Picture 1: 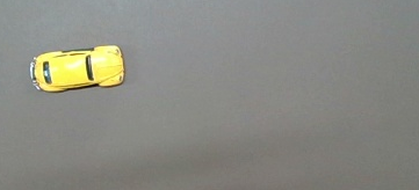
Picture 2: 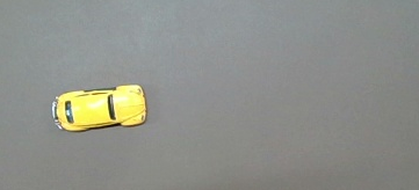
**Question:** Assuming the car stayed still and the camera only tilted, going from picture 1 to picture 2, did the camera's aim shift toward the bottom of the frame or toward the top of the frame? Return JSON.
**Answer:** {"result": "toward the top of the frame"}

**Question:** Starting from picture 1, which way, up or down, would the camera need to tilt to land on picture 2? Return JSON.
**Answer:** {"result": "up"}

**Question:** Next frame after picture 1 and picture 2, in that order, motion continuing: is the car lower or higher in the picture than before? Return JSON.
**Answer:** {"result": "lower"}

